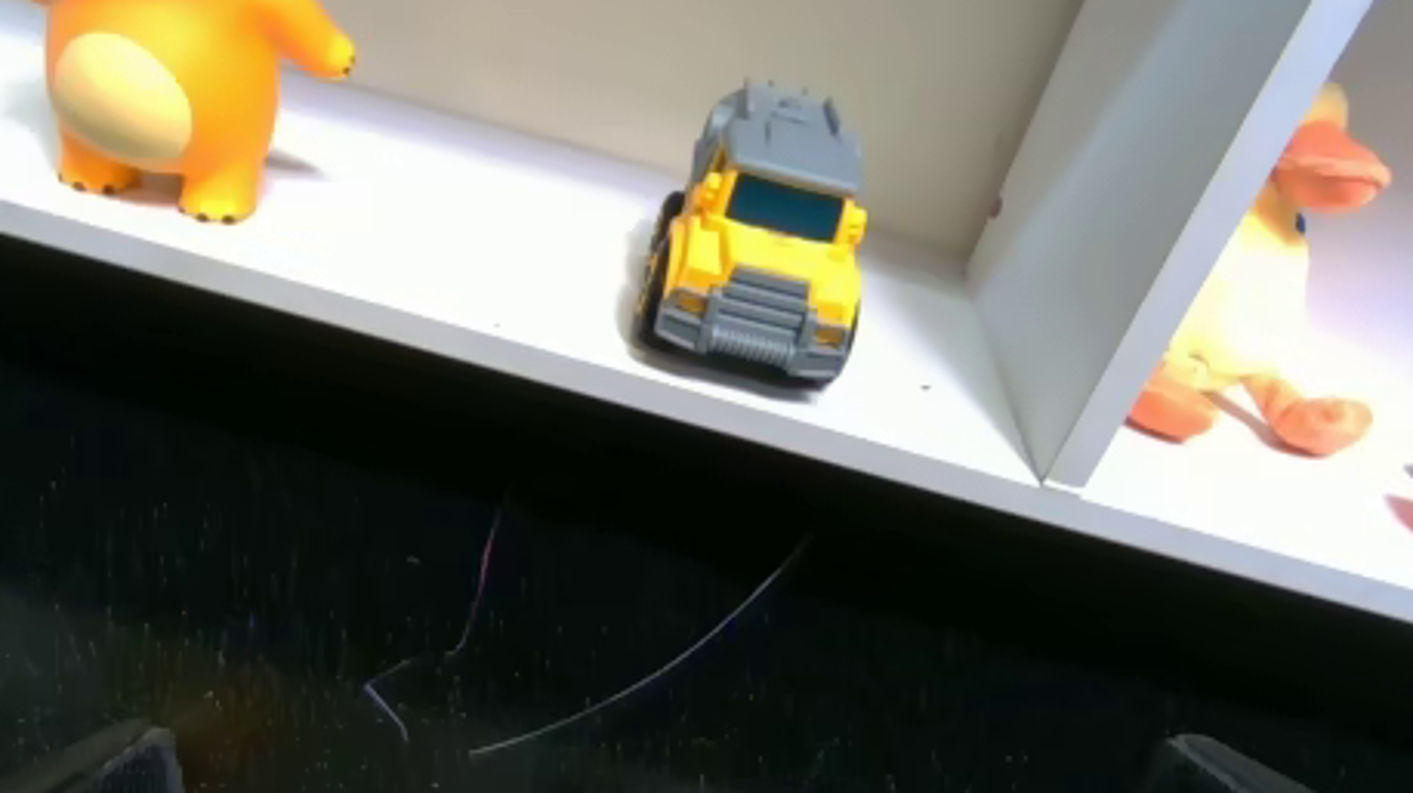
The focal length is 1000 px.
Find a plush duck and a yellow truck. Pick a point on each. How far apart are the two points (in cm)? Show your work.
Plush duck: at (1241, 331), depth ≈ 33.8 cm
Yellow truck: at (754, 263), depth ≈ 27.9 cm
Gap across the image ≈ 17.6 cm
Depth gap = 33.8 − 27.9 = 5.9 cm
Straight-line distance = √(gap across the image² + depth gap²) = √(17.6² + 5.9²) = 18.6 cm
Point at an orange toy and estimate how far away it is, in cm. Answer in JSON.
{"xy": [183, 10], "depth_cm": 28.6}
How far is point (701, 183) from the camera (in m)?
0.292
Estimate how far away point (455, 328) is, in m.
0.301
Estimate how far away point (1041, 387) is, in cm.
31.9
